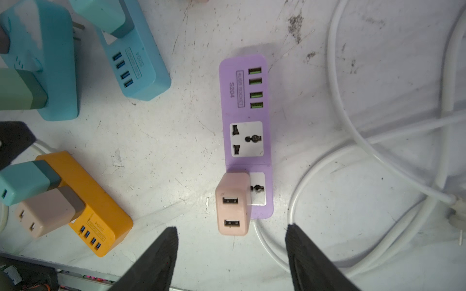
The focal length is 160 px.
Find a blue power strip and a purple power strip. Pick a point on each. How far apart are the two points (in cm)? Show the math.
Blue power strip: at (133, 55), depth ≈ 18.4 cm
Purple power strip: at (243, 71), depth ≈ 16.3 cm
Difference across the image ≈ 12.4 cm
Depth difference = 18.4 - 16.3 = 2.1 cm
Straight-line distance = sqrt(difference across the image^2 + depth difference^2) = sqrt(12.4^2 + 2.1^2) = 12.6 cm
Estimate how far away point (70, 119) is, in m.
0.240
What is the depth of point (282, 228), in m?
0.203
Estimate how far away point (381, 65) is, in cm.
16.6
